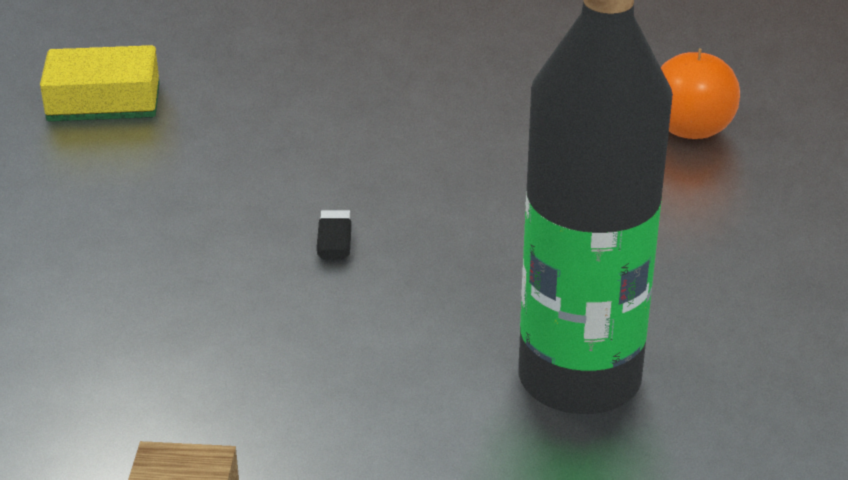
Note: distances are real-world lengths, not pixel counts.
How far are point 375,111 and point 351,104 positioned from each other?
25 mm

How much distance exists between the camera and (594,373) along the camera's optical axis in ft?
3.483

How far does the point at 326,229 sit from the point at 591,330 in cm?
28.0

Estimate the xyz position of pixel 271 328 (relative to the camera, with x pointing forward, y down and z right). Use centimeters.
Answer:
(115.8, 6.5, -11.2)

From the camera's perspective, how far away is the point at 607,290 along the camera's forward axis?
1020 mm

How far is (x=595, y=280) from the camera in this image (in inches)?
39.92

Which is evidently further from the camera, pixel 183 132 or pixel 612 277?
pixel 183 132

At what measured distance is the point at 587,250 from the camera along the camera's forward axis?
1000mm

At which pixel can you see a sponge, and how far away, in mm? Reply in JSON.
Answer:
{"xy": [100, 83], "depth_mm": 1368}

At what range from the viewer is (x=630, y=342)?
105.8 centimetres

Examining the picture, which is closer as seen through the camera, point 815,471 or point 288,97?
point 815,471

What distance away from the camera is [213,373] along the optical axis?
3.669 feet

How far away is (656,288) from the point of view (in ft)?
3.924

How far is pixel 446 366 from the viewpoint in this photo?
1124mm

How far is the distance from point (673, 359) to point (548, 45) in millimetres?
459

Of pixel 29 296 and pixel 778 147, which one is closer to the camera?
pixel 29 296

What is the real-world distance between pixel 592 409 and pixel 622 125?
0.230 meters

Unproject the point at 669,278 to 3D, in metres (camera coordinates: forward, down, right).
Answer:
(1.206, 0.030, 0.188)
